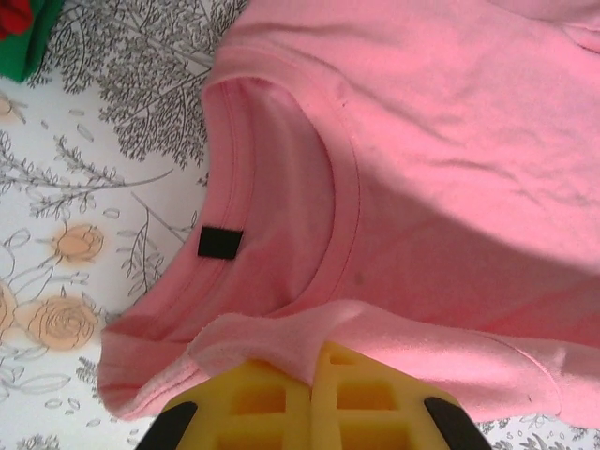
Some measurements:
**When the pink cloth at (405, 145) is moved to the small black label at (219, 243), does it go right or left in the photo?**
left

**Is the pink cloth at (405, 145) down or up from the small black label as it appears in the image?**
up

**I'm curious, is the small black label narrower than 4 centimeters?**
Yes.

